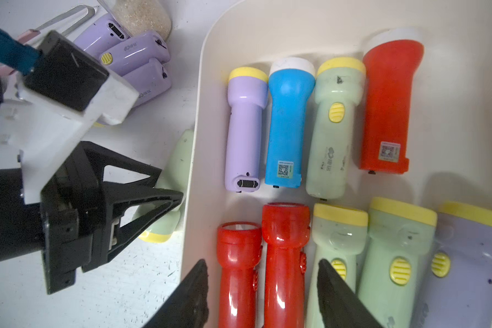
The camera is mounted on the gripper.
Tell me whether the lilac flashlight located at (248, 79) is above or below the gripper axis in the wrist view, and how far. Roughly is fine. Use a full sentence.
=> In the gripper frame, the vertical correction needed to align with the lilac flashlight located at (248, 79) is 3 in up.
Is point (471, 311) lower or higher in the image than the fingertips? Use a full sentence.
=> In the image, point (471, 311) appears lower than the fingertips.
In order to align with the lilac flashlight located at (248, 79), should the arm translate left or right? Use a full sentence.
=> The lilac flashlight located at (248, 79) lies to the gripper's left.
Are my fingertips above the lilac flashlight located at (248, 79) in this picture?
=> No.
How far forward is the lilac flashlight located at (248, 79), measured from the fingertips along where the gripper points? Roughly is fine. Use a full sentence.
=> The lilac flashlight located at (248, 79) lies ahead of the gripper tips, along the gripper axis, by 6 in.
